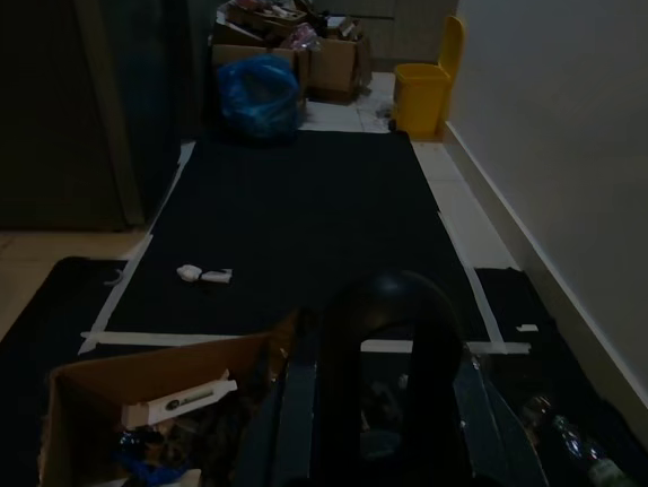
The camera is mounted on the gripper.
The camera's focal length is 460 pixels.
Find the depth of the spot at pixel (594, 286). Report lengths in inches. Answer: I'd say 39.0 inches.
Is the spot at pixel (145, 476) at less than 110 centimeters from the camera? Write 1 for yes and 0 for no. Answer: 1
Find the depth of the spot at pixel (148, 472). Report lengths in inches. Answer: Roughly 28.7 inches.
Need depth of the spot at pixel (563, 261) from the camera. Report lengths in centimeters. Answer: It's 110.9 centimeters away.
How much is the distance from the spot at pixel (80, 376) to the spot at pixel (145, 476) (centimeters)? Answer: It comes to 19.0 centimeters.
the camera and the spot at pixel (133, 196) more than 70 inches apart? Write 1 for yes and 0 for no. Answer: 0
